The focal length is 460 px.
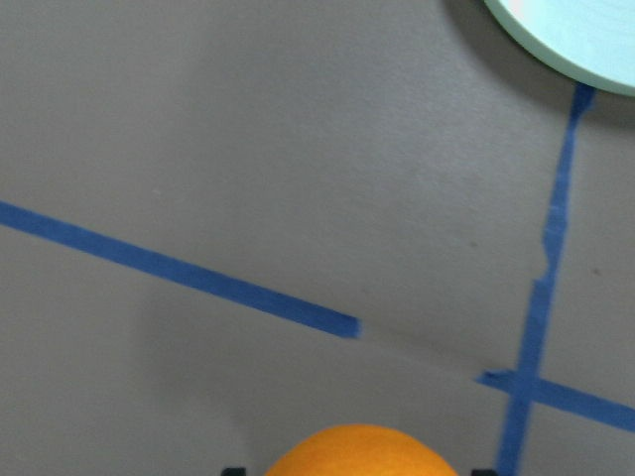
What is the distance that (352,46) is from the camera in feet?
0.731

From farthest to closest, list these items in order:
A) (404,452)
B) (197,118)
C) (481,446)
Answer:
(197,118)
(481,446)
(404,452)

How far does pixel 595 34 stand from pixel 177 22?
0.662 feet

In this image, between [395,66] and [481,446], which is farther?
[395,66]

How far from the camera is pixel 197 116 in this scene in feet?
0.704

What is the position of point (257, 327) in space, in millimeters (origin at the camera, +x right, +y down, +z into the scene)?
(-26, 39, 196)

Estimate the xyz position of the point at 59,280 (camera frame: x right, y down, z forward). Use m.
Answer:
(-0.112, 0.019, 0.198)

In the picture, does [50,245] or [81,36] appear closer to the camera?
[50,245]

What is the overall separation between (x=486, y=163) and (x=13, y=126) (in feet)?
0.722

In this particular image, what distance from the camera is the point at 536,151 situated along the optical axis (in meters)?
0.213

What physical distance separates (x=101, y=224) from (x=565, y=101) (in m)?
0.222

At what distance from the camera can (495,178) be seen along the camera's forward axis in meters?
0.211

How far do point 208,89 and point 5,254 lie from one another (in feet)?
0.381

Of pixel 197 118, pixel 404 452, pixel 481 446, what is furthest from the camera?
pixel 197 118

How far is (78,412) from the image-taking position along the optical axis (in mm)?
188

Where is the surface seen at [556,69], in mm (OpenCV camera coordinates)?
(113, -79, 218)

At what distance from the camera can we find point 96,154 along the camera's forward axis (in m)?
0.210

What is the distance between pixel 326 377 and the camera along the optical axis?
0.192 m

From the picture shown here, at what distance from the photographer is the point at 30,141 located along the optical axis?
8.30 inches

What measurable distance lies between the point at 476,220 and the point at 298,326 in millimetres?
93

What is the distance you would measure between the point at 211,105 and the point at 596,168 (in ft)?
0.596

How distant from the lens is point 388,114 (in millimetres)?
216
